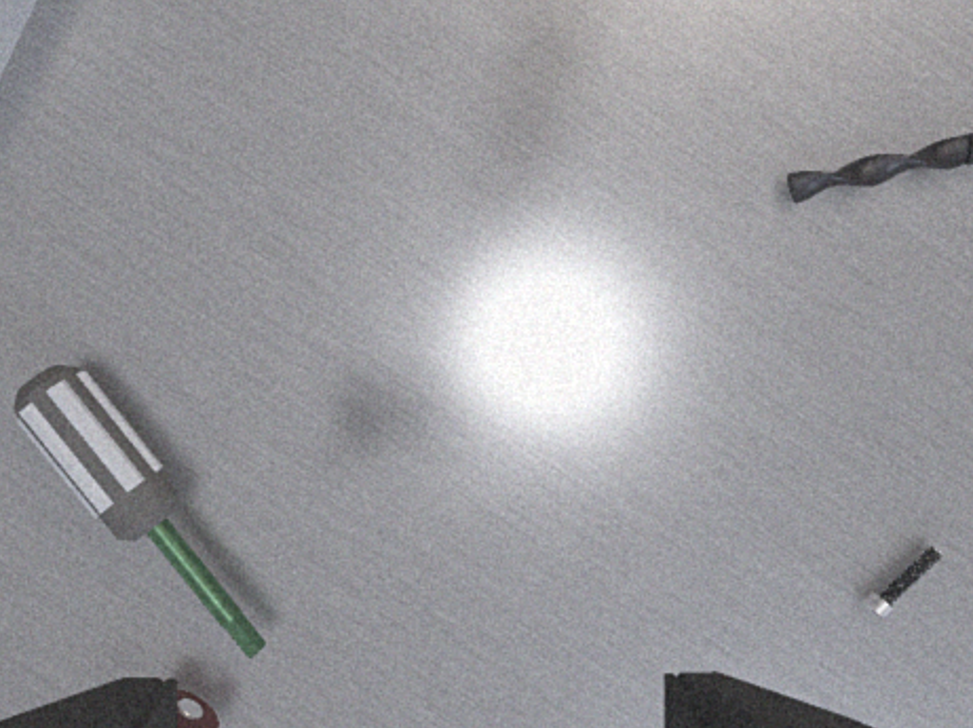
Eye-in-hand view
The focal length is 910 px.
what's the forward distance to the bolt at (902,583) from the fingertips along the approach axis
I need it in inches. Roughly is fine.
Looks like 4 in.
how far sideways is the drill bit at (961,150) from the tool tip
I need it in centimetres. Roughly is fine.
It's 12 cm right.
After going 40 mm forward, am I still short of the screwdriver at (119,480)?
yes
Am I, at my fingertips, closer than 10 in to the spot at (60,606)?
yes
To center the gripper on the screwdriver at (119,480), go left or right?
Left, no doubt.
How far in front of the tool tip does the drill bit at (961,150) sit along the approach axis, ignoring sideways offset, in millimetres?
I'd say 91 mm.
